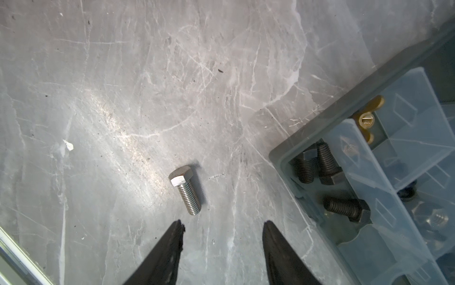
the small white fleck at pixel (68, 145) offset left or right of the fingertips (inches; count right as positive) ... -7
the small white fleck at pixel (68, 145) along-axis offset from the jaw tips (inches) ... 4
